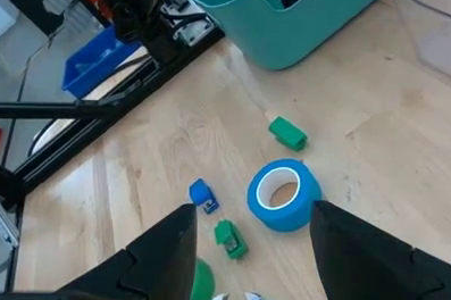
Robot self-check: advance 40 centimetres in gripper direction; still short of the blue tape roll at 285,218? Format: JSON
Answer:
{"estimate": false}
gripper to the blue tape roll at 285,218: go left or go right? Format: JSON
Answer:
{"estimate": "right"}
